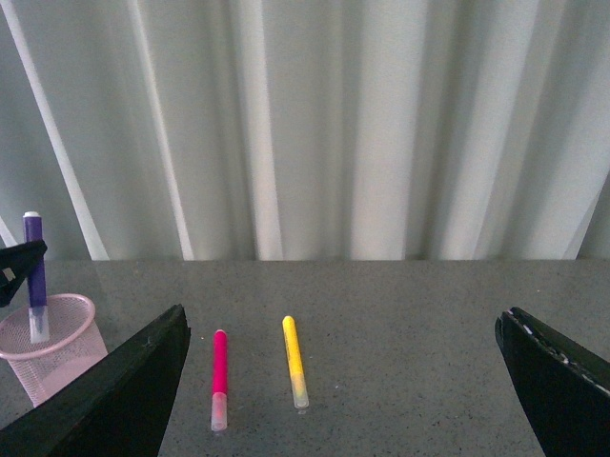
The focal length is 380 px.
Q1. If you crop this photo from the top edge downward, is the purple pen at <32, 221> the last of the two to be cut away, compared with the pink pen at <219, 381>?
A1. no

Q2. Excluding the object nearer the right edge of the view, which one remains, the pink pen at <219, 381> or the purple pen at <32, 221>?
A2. the purple pen

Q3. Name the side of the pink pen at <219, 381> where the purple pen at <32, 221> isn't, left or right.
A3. right

